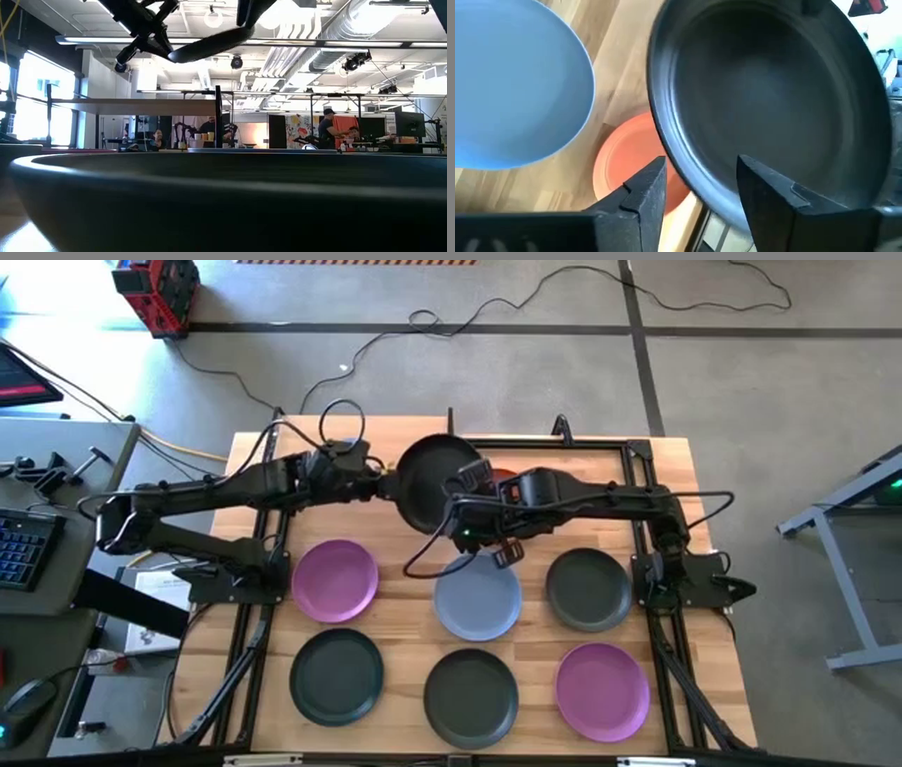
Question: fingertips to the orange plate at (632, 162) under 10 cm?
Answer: No.

